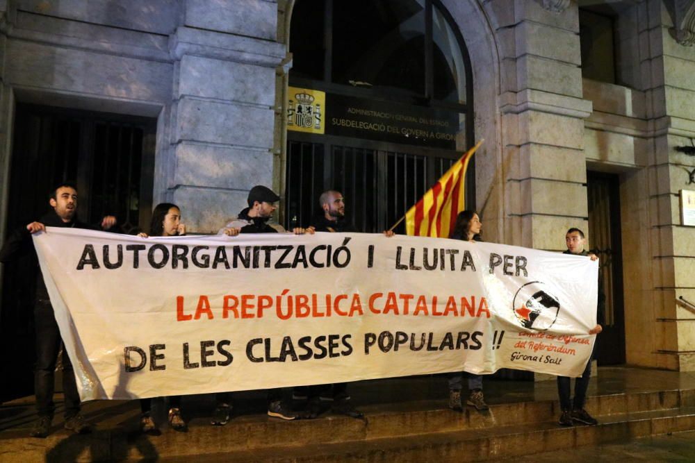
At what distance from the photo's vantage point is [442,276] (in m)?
5.57

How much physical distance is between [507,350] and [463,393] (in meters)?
1.08

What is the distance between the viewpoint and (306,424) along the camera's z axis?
15.9 ft

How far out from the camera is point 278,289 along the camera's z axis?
497cm

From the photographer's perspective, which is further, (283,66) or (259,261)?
(283,66)

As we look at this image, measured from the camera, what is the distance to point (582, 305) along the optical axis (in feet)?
19.8

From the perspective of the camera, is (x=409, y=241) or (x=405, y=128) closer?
(x=409, y=241)

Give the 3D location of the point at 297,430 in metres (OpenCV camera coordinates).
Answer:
(-0.43, 1.70, 4.81)

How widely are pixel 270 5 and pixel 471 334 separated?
4.56 metres

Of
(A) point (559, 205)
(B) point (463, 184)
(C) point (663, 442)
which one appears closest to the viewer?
(C) point (663, 442)

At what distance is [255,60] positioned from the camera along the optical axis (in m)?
6.66

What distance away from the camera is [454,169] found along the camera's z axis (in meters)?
6.84

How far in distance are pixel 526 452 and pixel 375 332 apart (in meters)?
1.85

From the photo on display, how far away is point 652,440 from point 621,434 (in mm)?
327

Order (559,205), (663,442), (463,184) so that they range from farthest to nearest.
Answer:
1. (559,205)
2. (463,184)
3. (663,442)

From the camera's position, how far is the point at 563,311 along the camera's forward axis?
595 cm

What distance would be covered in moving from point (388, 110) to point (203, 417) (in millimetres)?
5132

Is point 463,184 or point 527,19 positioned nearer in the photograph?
point 463,184

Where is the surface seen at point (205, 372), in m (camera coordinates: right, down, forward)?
(-1.17, 1.17, 4.64)

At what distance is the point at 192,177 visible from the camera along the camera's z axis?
6.29 meters

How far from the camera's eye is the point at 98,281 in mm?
4469

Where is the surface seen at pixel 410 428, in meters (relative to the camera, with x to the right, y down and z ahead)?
(0.59, 1.84, 5.23)

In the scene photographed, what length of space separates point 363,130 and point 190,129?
2681 millimetres
